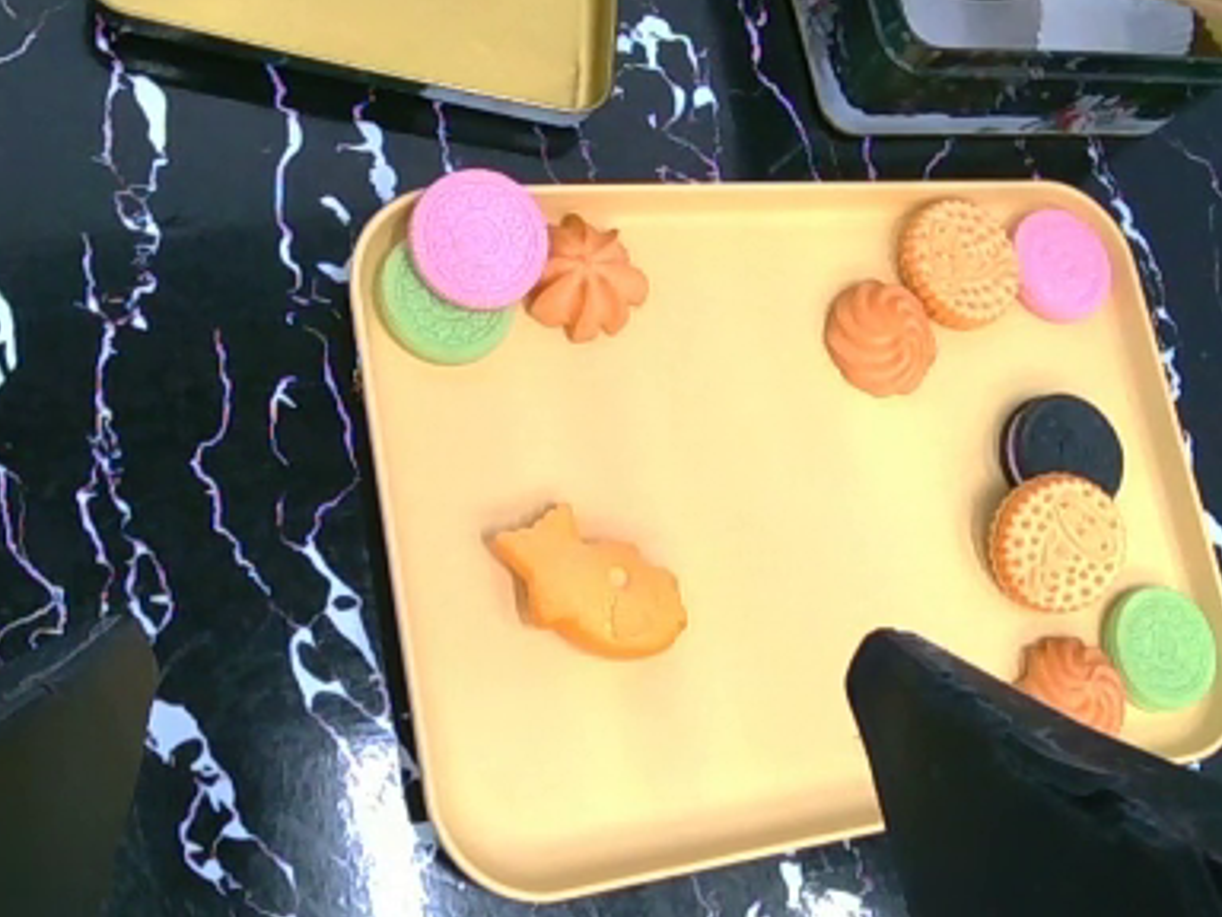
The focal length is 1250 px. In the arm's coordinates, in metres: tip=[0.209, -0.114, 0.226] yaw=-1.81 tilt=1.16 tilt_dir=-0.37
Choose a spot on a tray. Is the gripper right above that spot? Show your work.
Tray: pixel (771, 555)
Spot straight below the gripper: (282, 767)
Offset right in the image ~ 0.155 m
Offset up in the image ~ 0.073 m
Image right, in the arm's axes = (cos(yaw), sin(yaw)) = (cos(-1.81), sin(-1.81)) = (-0.237, -0.972)
Image up, in the arm's axes = (-sin(yaw), cos(yaw)) = (0.972, -0.237)
Move = offset right * image right + offset up * image up = 0.155 * (-0.237, -0.972) + 0.073 * (0.972, -0.237) = (0.034, -0.168) m
New position = tip + move = (0.209, -0.114) + (0.034, -0.168) = (0.243, -0.282) m
Distance to move = sqrt(0.034**2 + (-0.168)**2) = 0.171 m
Lined up (within 0.02 m)? 0.171 >= 0.02, so no
